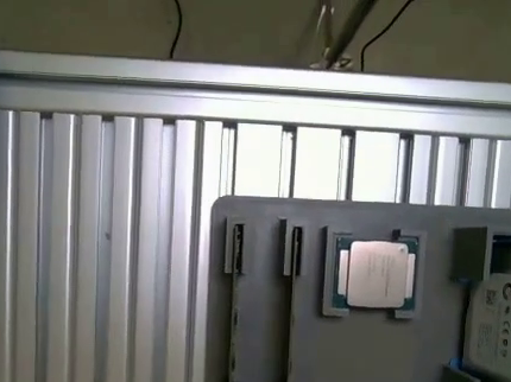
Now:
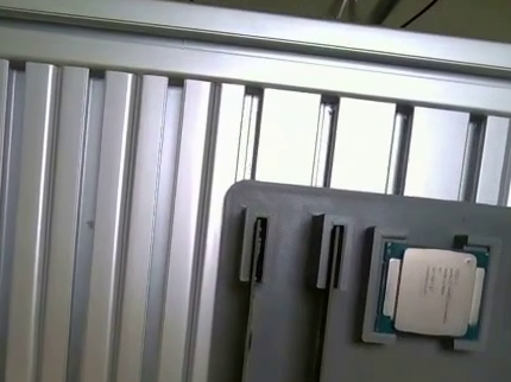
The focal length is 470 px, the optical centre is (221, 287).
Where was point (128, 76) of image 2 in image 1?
[132, 119]
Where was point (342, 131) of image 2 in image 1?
[301, 151]
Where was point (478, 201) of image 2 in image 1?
[410, 200]
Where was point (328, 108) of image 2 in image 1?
[289, 134]
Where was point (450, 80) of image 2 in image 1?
[384, 107]
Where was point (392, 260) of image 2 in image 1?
[342, 251]
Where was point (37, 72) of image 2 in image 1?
[61, 121]
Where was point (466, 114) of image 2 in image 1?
[396, 134]
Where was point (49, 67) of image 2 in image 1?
[70, 116]
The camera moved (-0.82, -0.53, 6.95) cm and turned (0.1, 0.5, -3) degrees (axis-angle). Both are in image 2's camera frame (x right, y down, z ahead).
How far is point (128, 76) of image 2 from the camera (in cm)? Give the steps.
In image 1: (132, 119)
Lens distortion: small
Corrected for the turn = (132, 119) rotated by (-0.1, -0.5, 3) degrees = (137, 115)
Shift in y = 115 - 76 = 39 px
Pixels from centre = 115 - 287 = -172 px
Depth = (focal length × move down - pixels from centre × move ahead) / shift = (470 × (-0.53) - (-172) × 6.95) / 39 = (-249.1 - (-1195.4)) / 39 = 946.3 / 39 = 24.3 cm
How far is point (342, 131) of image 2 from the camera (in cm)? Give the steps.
In image 1: (301, 151)
Lens distortion: small
Corrected for the turn = (301, 151) rotated by (-0.1, -0.5, 3) degrees = (304, 156)
Shift in x = 304 - 342 = -38 px
Pixels from centre = 304 - 221 = 83 px
Depth = (focal length × move right - pixels from centre × move ahead) / shift = (470 × (-0.82) - 83 × 6.95) / (-38) = (-385.4 - 576.85) / (-38) = -962.25 / (-38) = 25.3 cm
